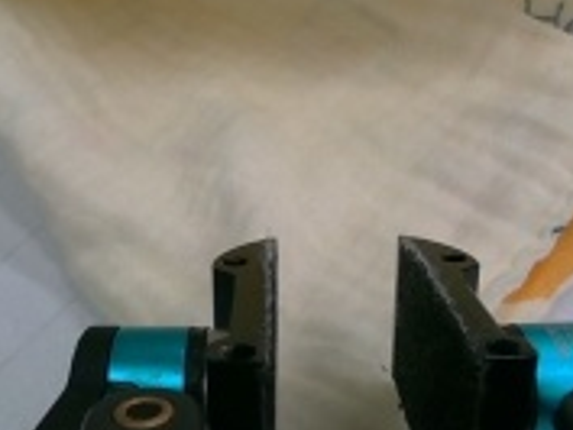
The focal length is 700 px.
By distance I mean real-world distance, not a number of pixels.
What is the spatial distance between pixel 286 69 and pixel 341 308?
0.07 m

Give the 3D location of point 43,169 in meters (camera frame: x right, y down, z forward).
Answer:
(-0.049, -0.009, 0.142)

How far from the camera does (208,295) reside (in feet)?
0.40

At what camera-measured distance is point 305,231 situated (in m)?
0.13

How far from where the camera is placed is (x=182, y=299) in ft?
0.40

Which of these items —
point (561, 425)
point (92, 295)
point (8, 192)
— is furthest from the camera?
point (8, 192)

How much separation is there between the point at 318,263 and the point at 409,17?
2.78 inches

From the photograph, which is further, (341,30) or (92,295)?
(341,30)

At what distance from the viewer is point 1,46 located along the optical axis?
159 millimetres

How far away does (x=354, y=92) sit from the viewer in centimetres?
16.3

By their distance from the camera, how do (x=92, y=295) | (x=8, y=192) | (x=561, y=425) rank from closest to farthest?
1. (x=561, y=425)
2. (x=92, y=295)
3. (x=8, y=192)

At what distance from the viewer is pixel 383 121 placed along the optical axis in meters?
0.16

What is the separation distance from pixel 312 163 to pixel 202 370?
78 millimetres

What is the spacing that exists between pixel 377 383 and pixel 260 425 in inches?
1.59

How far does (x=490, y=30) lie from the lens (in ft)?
0.55

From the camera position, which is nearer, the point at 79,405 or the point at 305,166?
the point at 79,405

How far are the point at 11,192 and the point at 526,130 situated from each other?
112mm

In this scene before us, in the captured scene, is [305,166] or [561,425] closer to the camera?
[561,425]

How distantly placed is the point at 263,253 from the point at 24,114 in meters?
0.08

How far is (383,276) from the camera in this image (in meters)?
0.13

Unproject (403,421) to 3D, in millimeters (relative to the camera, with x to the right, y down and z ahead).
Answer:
(17, 31, 104)

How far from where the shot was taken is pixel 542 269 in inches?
5.01

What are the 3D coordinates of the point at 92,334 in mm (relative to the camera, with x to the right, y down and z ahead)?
(-23, 14, 82)
